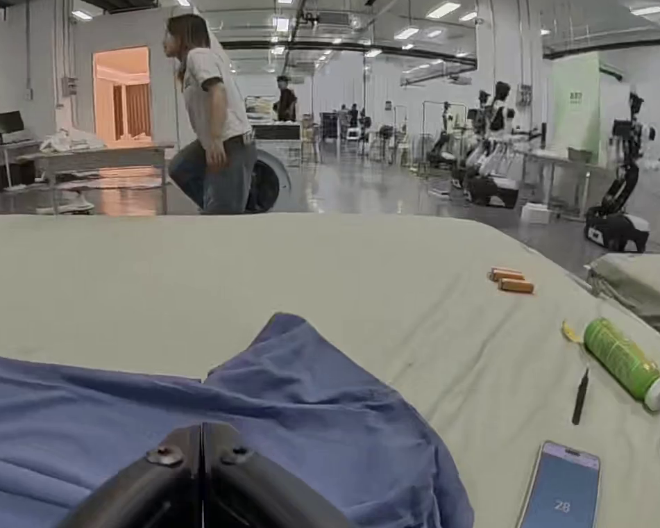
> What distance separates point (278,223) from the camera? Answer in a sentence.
The depth of point (278,223) is 109.8 centimeters.
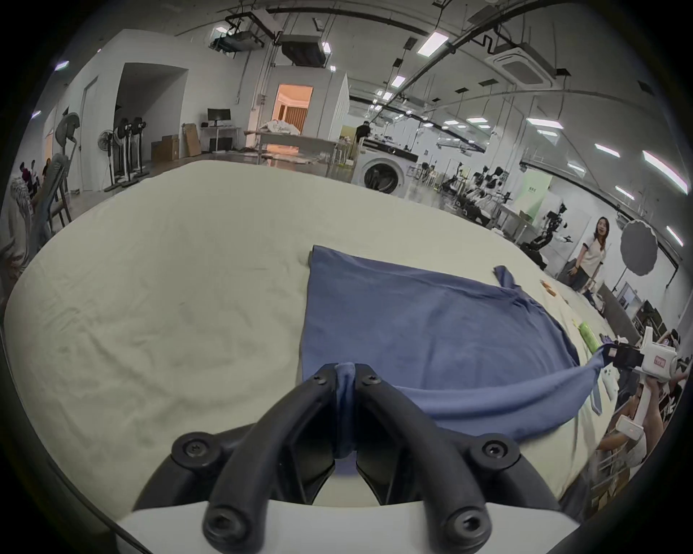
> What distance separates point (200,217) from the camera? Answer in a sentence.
The depth of point (200,217) is 36.1 centimeters.
